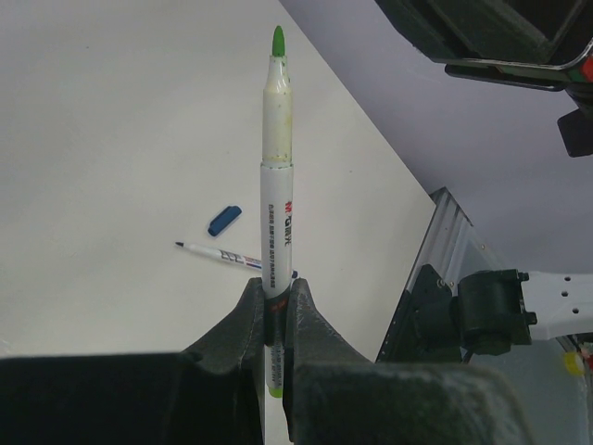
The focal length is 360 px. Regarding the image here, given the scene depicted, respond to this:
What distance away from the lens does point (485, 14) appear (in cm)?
8.8

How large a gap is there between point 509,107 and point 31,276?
636 millimetres

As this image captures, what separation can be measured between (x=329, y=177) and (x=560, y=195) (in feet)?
1.339

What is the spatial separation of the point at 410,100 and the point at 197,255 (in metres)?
0.466

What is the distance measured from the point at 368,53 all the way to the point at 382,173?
206mm

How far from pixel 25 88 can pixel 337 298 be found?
365 millimetres

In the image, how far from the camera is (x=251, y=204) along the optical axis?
1.314 feet

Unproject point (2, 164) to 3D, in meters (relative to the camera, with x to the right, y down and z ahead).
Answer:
(-0.224, -0.046, 0.267)

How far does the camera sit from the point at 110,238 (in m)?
0.297

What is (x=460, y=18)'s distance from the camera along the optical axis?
0.305 feet

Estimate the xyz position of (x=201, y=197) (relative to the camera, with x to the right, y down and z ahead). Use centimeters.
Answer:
(-10.1, -2.8, 36.4)

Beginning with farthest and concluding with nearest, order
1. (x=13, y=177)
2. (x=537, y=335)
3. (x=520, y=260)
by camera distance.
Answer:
(x=520, y=260) → (x=537, y=335) → (x=13, y=177)

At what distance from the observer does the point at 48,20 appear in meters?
0.327

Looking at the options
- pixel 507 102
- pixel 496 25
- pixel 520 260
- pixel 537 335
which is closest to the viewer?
pixel 496 25

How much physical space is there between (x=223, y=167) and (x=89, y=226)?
0.150 meters

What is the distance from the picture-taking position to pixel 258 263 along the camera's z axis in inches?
14.83

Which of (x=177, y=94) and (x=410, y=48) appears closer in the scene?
(x=177, y=94)

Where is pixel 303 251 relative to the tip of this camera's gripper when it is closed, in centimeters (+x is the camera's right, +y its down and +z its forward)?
(1.1, 0.6, 27.6)

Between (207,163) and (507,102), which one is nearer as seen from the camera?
(207,163)

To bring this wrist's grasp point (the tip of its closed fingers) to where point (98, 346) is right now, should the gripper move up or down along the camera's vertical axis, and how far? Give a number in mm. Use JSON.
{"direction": "down", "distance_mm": 65}

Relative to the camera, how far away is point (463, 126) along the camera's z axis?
604 mm

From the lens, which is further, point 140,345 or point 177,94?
point 177,94

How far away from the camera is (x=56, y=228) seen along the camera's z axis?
27.5 cm

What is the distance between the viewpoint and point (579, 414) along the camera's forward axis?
2.336 ft

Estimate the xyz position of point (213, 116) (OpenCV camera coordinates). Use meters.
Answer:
(-0.100, -0.124, 0.409)

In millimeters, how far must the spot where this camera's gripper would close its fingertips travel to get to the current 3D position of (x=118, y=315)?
196

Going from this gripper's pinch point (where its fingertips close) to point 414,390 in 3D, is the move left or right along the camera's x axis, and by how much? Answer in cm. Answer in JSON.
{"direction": "right", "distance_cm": 1.9}
